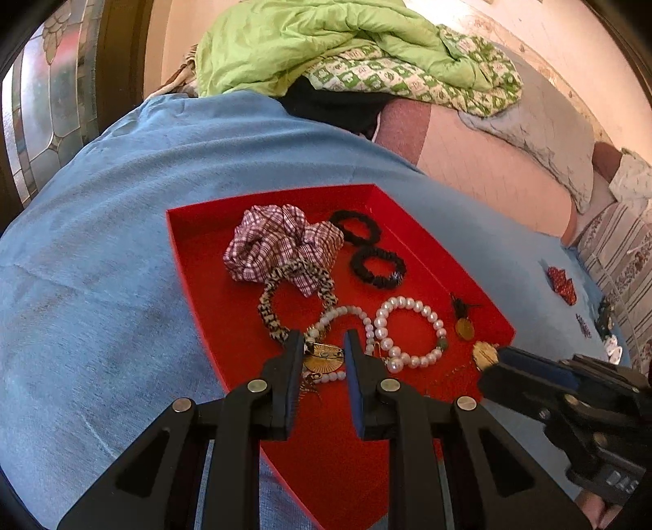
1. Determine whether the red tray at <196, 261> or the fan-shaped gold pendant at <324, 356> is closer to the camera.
The fan-shaped gold pendant
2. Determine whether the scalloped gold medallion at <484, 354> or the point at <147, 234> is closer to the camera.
The scalloped gold medallion at <484, 354>
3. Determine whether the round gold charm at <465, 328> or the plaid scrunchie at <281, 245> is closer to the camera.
The plaid scrunchie
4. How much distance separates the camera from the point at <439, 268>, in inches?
9.9 inches
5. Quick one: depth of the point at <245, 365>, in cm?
14.2 centimeters
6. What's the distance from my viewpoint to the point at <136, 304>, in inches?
5.6 inches
